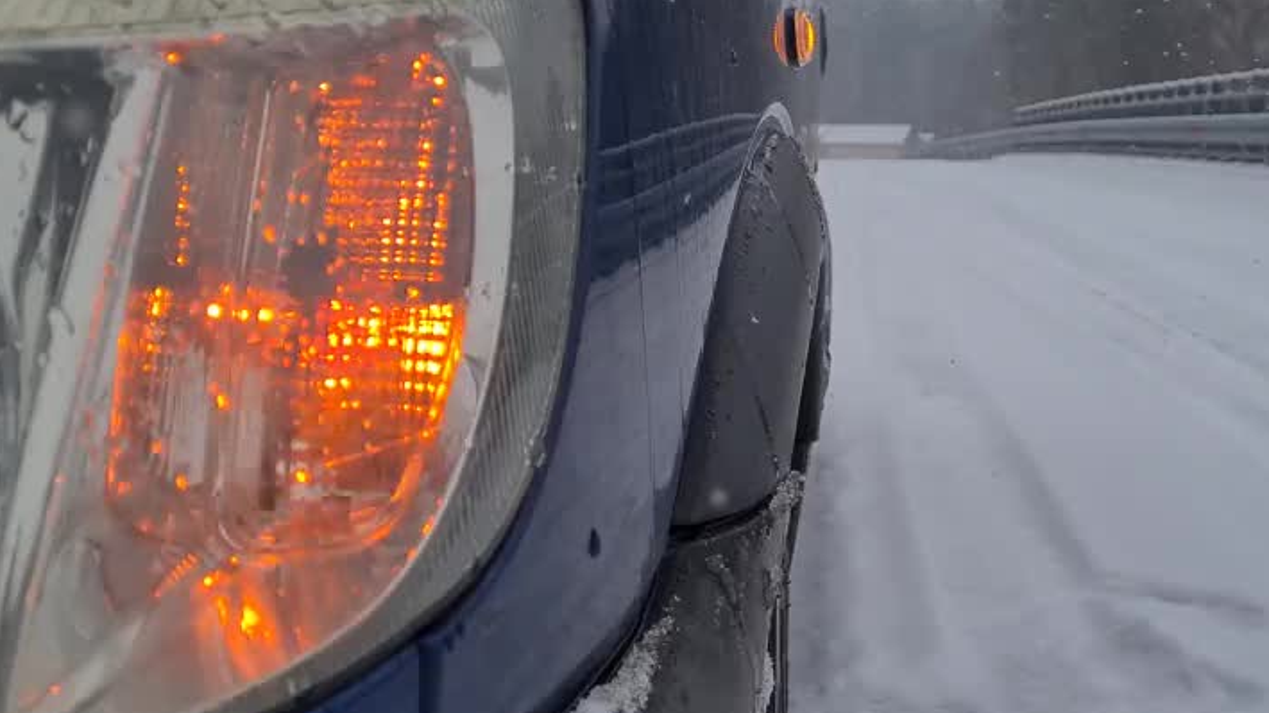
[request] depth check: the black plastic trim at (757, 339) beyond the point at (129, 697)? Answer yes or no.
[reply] yes
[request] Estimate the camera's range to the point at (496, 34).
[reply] 73.3 cm
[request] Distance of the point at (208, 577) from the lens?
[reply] 68.2 cm
